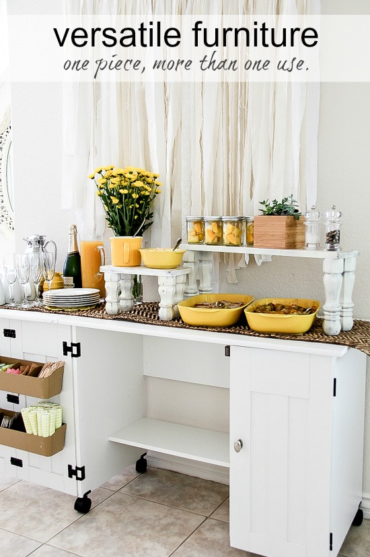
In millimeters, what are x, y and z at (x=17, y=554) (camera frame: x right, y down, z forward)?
(-636, 1049, 2154)

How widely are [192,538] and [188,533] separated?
0.04 meters

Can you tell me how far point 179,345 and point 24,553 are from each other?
108cm

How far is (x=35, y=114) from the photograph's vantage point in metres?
3.07

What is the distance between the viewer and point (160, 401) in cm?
283

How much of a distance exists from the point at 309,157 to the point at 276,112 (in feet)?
0.76

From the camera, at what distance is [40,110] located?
10.0ft

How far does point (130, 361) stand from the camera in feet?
8.95

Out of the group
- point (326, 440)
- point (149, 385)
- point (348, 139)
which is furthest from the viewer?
point (149, 385)

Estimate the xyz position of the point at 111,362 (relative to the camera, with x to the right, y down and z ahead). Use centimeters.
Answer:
(-34, 38, 259)

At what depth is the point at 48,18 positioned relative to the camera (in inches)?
117

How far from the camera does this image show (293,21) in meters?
2.25

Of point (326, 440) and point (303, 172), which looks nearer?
point (326, 440)

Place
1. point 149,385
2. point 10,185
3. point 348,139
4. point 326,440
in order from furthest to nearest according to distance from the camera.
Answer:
point 10,185 > point 149,385 > point 348,139 > point 326,440

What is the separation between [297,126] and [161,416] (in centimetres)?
152

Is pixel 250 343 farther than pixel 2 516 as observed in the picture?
No

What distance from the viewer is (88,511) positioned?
246cm

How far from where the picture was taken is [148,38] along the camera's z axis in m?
2.61

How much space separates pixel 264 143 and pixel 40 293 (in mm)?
1320

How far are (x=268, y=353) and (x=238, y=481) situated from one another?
50 centimetres

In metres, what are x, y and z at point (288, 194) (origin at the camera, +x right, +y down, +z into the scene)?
(0.43, -0.35, 2.33)

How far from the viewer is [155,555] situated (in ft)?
7.06

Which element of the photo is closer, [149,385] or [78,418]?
[78,418]
